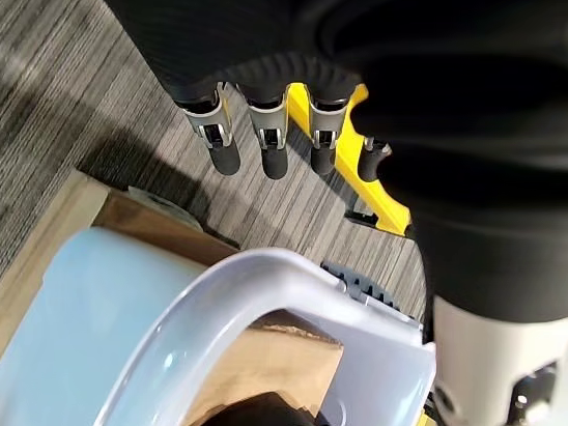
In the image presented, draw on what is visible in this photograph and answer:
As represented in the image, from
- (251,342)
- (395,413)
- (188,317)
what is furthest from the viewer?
(395,413)

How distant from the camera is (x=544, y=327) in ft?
0.189

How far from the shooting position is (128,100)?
0.569 m

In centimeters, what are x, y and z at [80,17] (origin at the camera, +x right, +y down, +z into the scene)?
(-29.7, -28.4, 50.9)

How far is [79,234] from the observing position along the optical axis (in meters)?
0.358

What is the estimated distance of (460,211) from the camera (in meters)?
0.054

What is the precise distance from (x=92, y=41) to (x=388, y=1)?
60.5 cm

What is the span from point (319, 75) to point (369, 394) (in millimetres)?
465

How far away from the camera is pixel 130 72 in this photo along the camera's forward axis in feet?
1.853

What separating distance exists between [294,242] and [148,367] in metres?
0.806

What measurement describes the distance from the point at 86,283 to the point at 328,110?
264 millimetres

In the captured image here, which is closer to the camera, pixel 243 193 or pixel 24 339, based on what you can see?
pixel 24 339

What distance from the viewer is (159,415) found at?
0.118 meters

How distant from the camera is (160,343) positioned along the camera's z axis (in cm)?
12.5

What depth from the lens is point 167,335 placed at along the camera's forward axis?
0.125 metres

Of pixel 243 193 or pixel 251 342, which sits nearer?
pixel 251 342

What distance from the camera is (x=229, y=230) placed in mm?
760

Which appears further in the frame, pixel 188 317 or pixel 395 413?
pixel 395 413

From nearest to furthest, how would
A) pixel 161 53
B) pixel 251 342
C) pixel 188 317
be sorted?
pixel 161 53 < pixel 188 317 < pixel 251 342

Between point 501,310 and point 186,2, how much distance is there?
8.4cm

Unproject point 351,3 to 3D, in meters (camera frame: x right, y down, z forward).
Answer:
(0.011, -0.034, 0.055)

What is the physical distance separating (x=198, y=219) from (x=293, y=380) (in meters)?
0.452

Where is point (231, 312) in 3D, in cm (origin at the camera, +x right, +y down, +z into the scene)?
(-2.2, 4.2, 13.3)
